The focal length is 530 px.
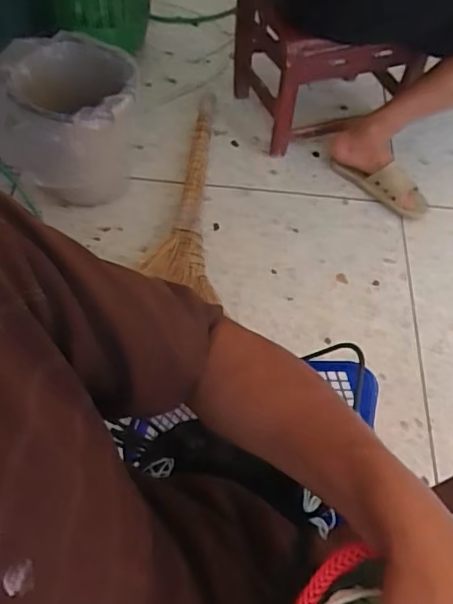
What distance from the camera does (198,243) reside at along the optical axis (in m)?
1.176

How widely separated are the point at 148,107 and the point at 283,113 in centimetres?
39.3

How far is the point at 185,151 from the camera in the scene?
54.25 inches

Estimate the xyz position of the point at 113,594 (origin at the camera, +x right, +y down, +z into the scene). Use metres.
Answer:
(-0.056, 0.145, 0.255)

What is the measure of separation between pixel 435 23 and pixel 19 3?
108.0cm

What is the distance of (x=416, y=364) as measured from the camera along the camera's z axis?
3.453 ft

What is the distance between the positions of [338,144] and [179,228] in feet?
1.633

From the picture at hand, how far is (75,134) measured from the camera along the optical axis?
1.145 meters

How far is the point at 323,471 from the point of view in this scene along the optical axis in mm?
334

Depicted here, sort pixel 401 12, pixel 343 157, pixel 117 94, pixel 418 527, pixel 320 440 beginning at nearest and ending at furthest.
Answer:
pixel 418 527 < pixel 320 440 < pixel 117 94 < pixel 401 12 < pixel 343 157

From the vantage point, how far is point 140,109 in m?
1.451

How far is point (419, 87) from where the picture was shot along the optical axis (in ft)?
4.027

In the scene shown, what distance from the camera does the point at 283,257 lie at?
1.193 meters

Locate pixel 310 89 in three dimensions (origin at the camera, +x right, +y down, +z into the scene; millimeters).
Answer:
(232, -579, 1513)

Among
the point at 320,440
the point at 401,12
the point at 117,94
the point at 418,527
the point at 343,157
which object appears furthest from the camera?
the point at 343,157

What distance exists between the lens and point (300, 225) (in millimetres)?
1276

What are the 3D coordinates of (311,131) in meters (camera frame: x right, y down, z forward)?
(0.220, -0.437, 1.415)

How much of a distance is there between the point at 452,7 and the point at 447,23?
1.39 inches

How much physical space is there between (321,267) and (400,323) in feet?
0.681

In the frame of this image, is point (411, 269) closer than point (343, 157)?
Yes

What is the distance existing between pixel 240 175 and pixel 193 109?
0.802 ft

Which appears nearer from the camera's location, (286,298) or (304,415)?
(304,415)

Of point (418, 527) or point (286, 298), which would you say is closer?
point (418, 527)
